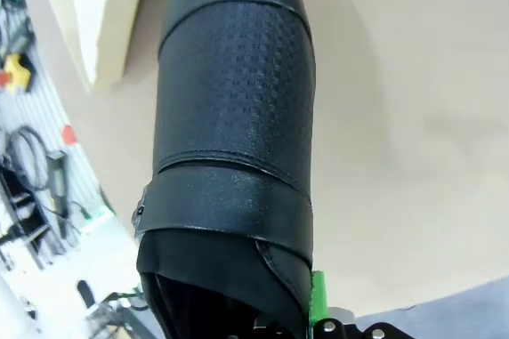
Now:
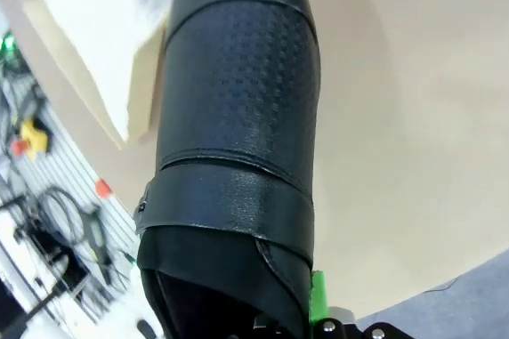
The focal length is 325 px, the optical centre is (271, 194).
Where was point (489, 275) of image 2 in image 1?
[453, 304]
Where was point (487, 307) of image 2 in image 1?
[444, 336]
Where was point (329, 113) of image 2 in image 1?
hidden
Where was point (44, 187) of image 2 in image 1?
[18, 125]
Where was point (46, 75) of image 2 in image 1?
[38, 8]
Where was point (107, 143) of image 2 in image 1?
[79, 86]
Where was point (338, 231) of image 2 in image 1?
hidden
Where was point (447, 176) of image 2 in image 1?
[436, 189]
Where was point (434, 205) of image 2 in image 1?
[415, 219]
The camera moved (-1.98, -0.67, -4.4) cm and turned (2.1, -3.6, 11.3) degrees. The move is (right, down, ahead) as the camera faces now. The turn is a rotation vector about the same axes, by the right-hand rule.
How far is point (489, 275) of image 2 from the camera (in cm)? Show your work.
Same point in image 1: (453, 304)
Lens distortion: too large to triangulate
Depth by eye ≈ 115.1 cm
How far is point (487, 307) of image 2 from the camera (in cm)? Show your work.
Same point in image 1: (444, 336)
Lens distortion: too large to triangulate
Depth by eye ≈ 121.2 cm
